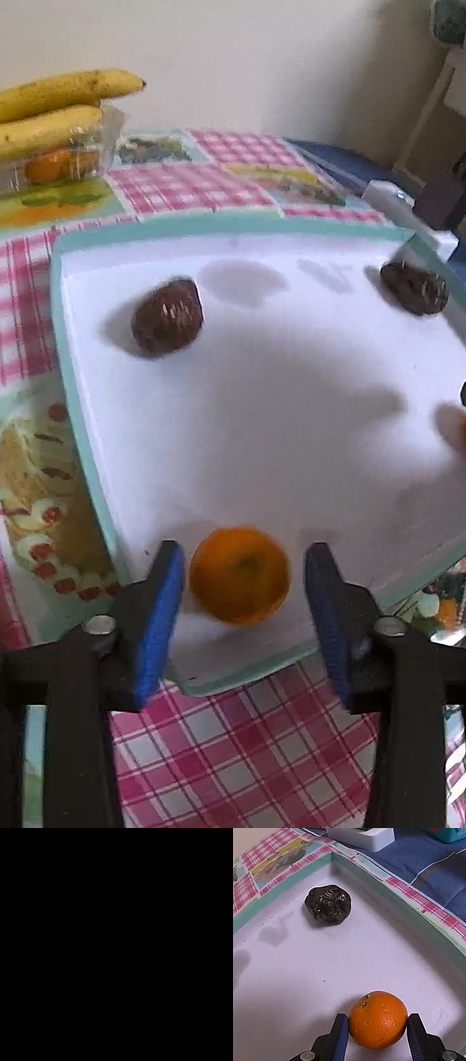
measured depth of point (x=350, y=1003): 14 centimetres
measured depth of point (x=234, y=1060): 14 centimetres
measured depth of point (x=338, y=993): 15 centimetres
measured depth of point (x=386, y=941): 16 centimetres
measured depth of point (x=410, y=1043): 9 centimetres
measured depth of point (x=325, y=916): 17 centimetres
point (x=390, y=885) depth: 20 centimetres
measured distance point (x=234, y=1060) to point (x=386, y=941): 18 centimetres
